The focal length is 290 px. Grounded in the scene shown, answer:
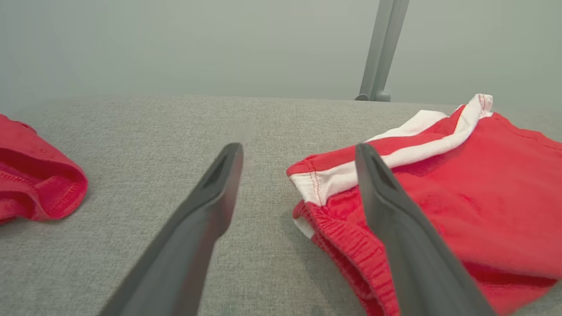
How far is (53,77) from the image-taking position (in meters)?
0.634

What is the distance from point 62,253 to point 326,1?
1.908 feet

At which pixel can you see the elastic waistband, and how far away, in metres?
[348, 253], 0.144 metres

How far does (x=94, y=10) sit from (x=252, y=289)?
643 millimetres

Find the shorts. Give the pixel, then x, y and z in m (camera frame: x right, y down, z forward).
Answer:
[499,199], at (0.163, 0.031, 0.205)

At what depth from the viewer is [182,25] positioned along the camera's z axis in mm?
576

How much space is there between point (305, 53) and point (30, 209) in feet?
1.818

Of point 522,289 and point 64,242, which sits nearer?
point 522,289

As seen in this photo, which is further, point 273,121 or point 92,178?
point 273,121

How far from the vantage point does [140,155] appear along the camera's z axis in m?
0.259

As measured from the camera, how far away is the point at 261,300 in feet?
0.541

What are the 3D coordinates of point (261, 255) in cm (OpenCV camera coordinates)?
(-1.2, 6.2, 18.5)

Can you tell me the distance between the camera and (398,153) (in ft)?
0.730

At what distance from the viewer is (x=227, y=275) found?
0.175 metres

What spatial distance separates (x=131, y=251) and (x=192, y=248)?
14.3 cm

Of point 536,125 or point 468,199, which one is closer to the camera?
point 468,199

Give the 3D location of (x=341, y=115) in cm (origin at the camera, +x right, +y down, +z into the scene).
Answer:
(7.4, -5.2, 34.0)

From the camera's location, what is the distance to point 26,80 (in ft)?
2.079

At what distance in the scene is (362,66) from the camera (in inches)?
25.44
